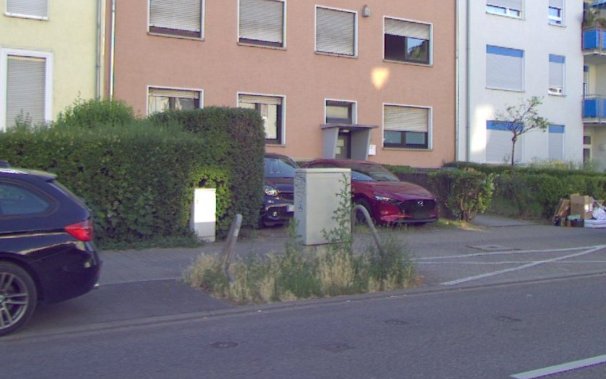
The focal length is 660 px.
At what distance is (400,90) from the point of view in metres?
23.8

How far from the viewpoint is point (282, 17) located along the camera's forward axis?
2097 centimetres

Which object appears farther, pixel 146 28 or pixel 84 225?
pixel 146 28

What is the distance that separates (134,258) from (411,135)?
16997 millimetres

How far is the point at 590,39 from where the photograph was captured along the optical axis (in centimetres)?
2886

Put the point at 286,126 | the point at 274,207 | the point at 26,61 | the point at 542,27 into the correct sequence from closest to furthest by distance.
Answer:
the point at 274,207
the point at 26,61
the point at 286,126
the point at 542,27

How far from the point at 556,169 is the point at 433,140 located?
5.12 meters

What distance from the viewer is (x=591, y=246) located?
1235 centimetres

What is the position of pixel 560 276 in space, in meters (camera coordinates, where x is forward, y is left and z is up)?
(8.85, -3.32, -1.08)

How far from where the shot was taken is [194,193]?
1122 centimetres

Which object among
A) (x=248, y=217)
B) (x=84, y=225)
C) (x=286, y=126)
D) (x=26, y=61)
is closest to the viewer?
(x=84, y=225)

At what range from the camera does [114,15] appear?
58.6 feet

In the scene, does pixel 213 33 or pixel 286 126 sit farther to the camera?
pixel 286 126

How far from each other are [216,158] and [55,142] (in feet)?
9.01

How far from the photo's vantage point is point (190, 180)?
13071 mm

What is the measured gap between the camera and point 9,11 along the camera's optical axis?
1637cm

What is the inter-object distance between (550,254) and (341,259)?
428 cm

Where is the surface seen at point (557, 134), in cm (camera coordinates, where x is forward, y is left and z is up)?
(2892, -1088, 227)

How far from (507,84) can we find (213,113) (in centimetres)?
1851

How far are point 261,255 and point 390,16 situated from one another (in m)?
16.8

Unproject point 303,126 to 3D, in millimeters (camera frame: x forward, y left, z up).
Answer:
(21600, 28, 1987)

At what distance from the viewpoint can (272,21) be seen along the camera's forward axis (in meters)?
20.9

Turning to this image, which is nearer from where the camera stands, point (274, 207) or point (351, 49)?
point (274, 207)
